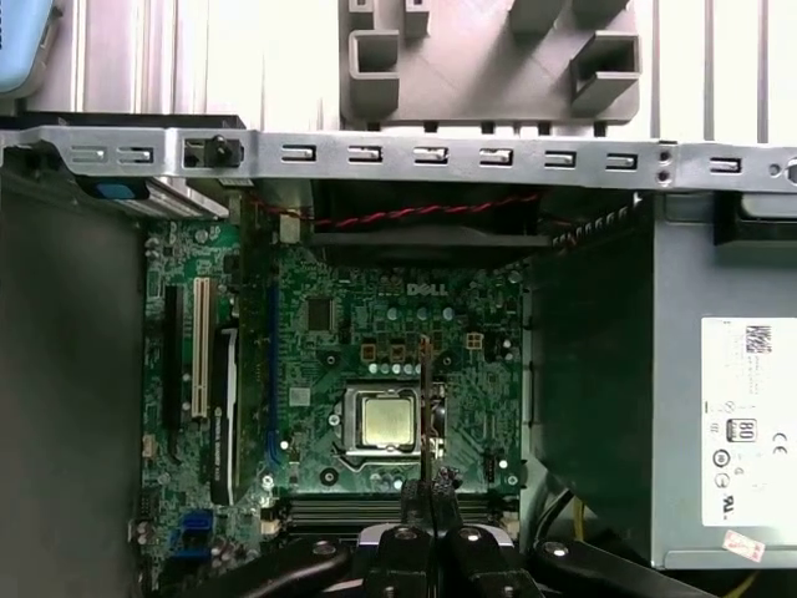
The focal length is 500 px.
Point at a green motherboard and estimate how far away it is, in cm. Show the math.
Pixel: (308, 343)
Opposite edges: (143, 399), (519, 399)
Apparent size = 519 - 143 = 376 px
Real size ≈ 24.2 cm
Distance = focal length × real size / apparent size = 500 × 24.2 / 376 = 32.2 cm
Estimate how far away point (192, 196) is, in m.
0.26
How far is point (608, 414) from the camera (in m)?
0.22
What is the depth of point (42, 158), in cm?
18.2
